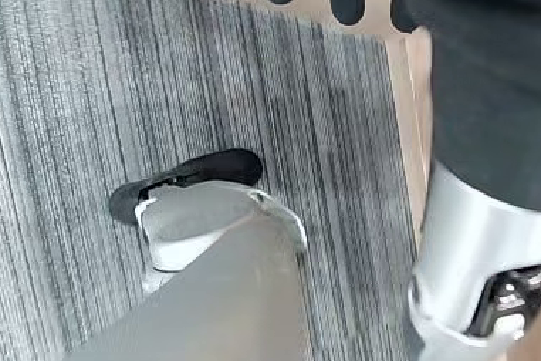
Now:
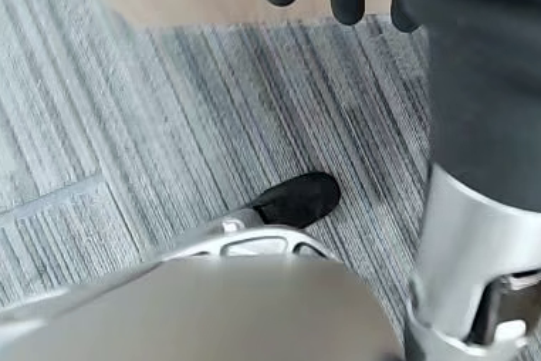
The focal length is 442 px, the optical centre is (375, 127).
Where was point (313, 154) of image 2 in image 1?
[227, 133]
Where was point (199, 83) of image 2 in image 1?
[127, 30]
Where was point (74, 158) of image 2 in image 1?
out of view
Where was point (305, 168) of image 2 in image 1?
[216, 144]
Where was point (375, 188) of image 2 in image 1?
[281, 177]
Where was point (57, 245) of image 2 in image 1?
out of view
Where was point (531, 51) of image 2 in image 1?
on the gripper
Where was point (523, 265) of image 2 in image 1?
on the gripper
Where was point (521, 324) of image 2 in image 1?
on the gripper
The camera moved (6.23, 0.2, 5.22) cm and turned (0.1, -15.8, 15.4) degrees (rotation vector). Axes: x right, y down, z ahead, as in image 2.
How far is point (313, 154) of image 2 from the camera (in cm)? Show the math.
Match in image 1: (227, 133)
Lens distortion: small
Without the rotation = (227, 133) rotated by (-0.1, 15.8, -15.4) degrees = (359, 155)
Shift in x = 359 - 313 = 46 px
Pixels from centre = 359 - 375 = -16 px
Depth = (focal length * move right - pixels from centre * move ahead) / shift = (442 * 6.23 - (-16) * 5.22) / 46 = (2753.66 - (-83.52)) / 46 = 2837.18 / 46 = 61.7 cm
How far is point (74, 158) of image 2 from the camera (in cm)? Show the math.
Match in image 1: out of view, so can't triangulate
Depth ≈ 57.1 cm
